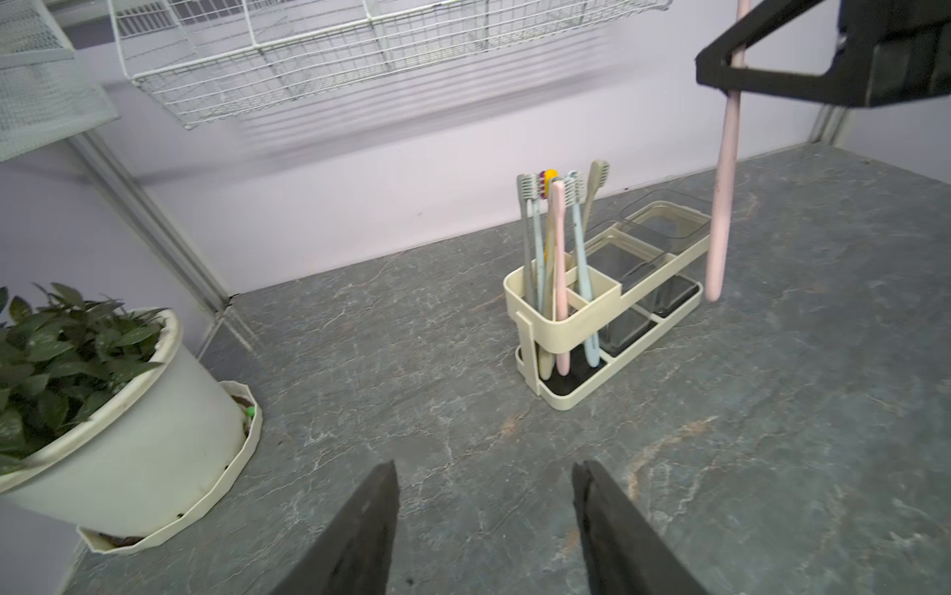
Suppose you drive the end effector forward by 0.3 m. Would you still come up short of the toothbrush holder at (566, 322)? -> no
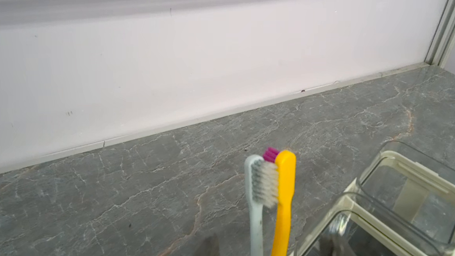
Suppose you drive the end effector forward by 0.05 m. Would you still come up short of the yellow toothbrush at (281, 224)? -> no
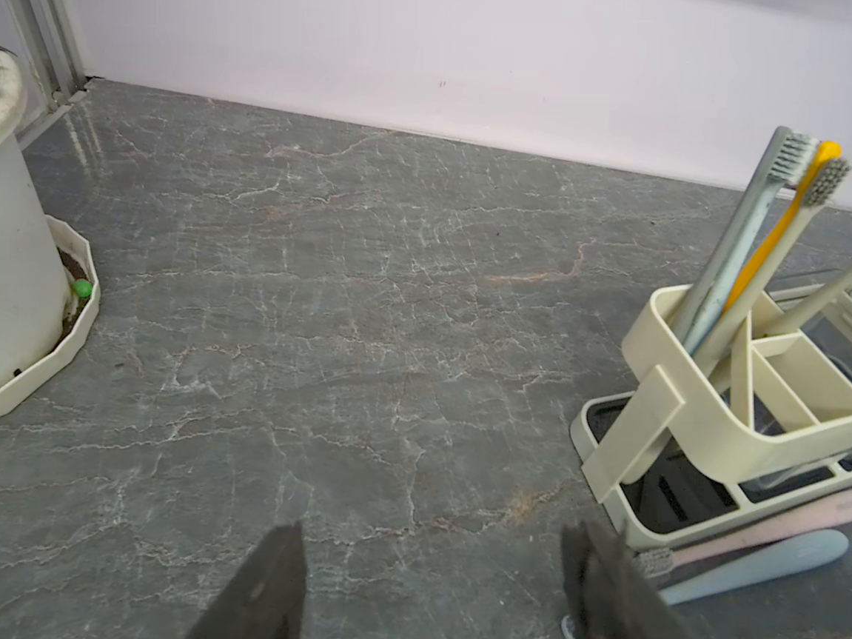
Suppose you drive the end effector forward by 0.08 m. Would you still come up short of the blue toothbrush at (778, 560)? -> yes
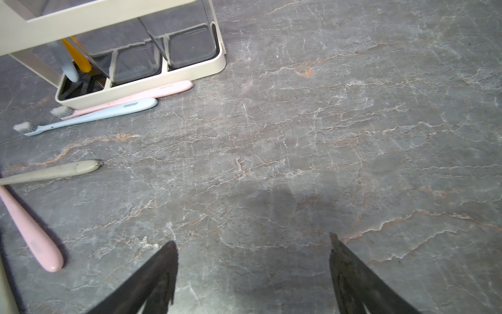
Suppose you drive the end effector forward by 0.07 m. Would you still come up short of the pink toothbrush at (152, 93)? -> yes
